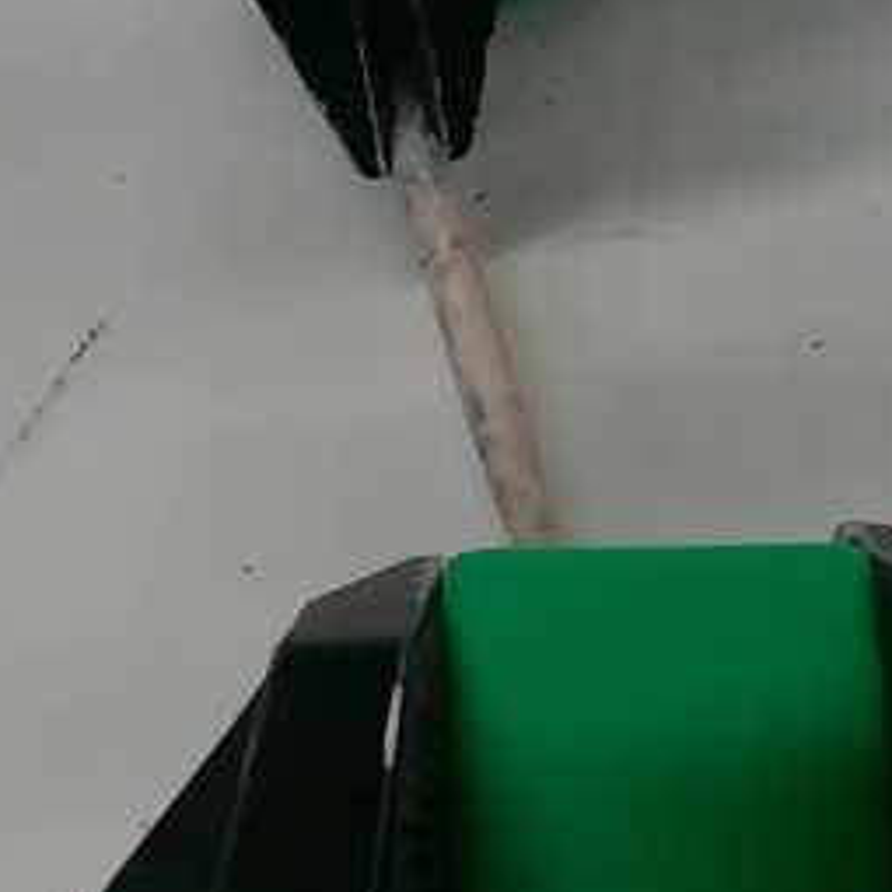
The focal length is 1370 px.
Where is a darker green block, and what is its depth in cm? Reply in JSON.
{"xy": [669, 767], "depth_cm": 8.3}
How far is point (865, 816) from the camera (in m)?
0.081
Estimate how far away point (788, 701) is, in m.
0.084
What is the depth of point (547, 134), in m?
0.139
